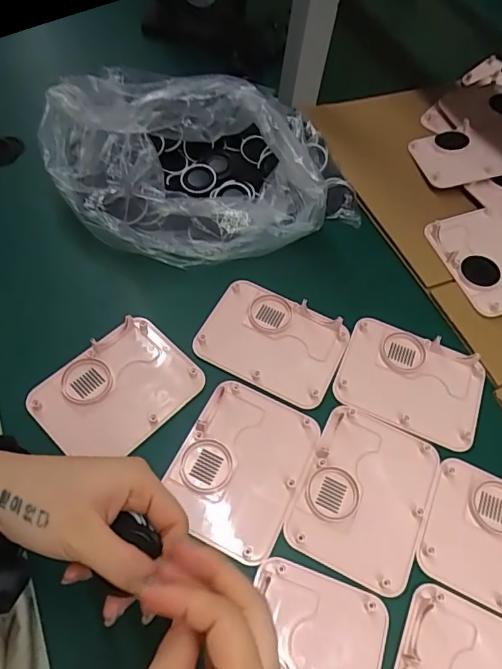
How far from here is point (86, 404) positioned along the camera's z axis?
410 mm

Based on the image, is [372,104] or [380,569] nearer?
[380,569]

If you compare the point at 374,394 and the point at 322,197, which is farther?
the point at 322,197

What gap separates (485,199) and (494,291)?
141mm

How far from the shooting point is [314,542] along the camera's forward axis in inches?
14.44

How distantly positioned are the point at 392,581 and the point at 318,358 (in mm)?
188

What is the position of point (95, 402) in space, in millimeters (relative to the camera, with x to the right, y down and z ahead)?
(-131, 58, 411)

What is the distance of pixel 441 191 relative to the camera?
0.58 m

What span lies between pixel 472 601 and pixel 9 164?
0.62m

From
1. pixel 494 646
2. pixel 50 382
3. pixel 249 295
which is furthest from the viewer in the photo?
pixel 249 295

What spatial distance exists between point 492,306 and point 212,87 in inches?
13.74

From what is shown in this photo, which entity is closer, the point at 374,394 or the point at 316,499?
the point at 316,499

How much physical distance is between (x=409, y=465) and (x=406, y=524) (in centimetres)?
4.8

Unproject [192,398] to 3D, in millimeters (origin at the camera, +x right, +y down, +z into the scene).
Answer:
(-50, 55, 419)

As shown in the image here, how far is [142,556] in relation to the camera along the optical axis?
26.3 centimetres

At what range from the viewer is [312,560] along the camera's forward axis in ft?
1.19

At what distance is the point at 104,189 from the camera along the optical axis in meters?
0.48

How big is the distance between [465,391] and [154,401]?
0.28 m

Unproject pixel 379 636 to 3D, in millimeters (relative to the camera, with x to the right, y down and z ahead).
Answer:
(88, 206, 334)

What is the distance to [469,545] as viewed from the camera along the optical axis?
0.38 m

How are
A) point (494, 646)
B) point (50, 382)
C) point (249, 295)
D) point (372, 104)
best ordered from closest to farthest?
point (494, 646)
point (50, 382)
point (249, 295)
point (372, 104)

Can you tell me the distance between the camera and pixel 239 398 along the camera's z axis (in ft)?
1.38

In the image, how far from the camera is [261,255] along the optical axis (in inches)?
19.55
